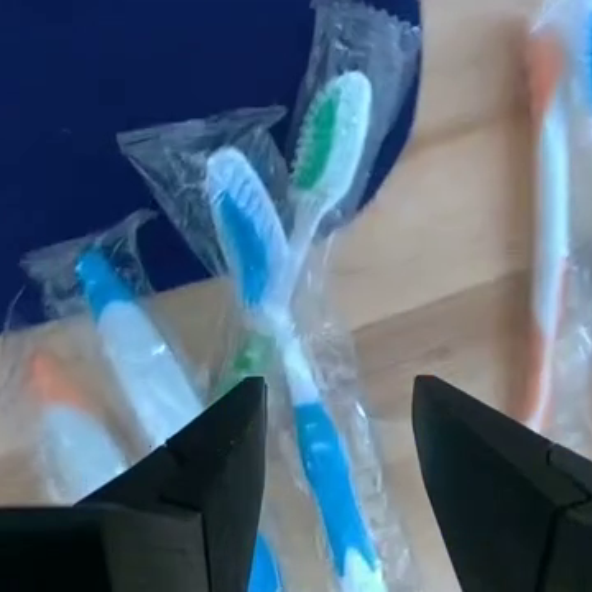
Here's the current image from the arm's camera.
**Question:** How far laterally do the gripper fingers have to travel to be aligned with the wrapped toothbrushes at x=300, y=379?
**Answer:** 0.007 m to the left.

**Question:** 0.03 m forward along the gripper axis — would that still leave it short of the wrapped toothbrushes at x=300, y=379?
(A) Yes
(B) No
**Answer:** B

